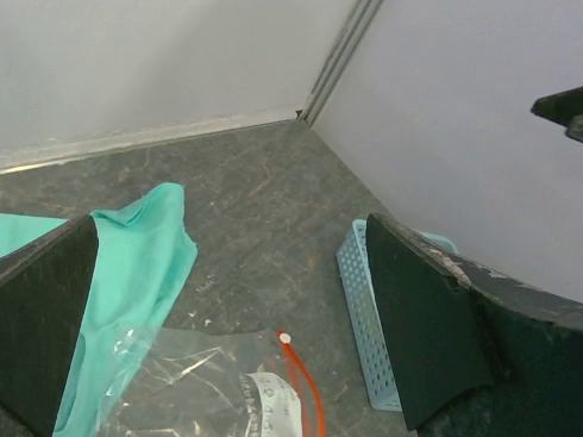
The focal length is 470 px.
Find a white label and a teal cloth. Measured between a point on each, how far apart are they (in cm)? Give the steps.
White label: at (280, 401), depth ~ 50.8 cm
Teal cloth: at (148, 253), depth ~ 67.8 cm
Offset in the image plane ~ 22.0 cm
Depth offset = 67.8 - 50.8 = 17.0 cm
Distance = sqrt(offset in the image plane**2 + depth offset**2) = sqrt(22.0**2 + 17.0**2) = 27.8 cm
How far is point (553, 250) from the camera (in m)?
0.782
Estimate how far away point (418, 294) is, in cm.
10.5
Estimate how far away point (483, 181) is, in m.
0.852
